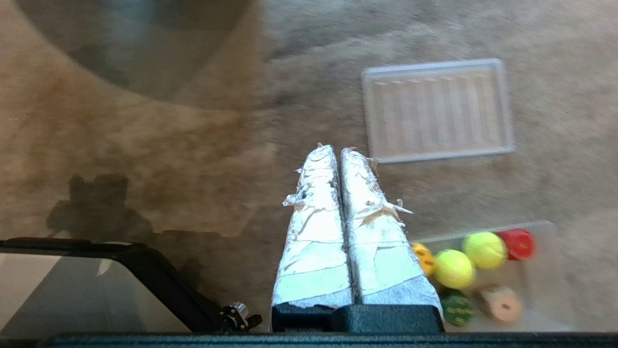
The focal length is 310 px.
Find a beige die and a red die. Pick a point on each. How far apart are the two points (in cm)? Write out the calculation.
Beige die: at (502, 304), depth ≈ 52.8 cm
Red die: at (517, 243), depth ≈ 53.6 cm
Offset across the image ≈ 10.8 cm
Depth offset = 53.6 - 52.8 = 0.8 cm
Straight-line distance = √(offset across the image² + depth offset²) = √(10.8² + 0.8²) = 10.8 cm
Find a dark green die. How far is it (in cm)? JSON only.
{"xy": [456, 310], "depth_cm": 52.3}
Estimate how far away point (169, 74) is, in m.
0.615
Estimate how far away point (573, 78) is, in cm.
61.4
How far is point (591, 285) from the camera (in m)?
0.582
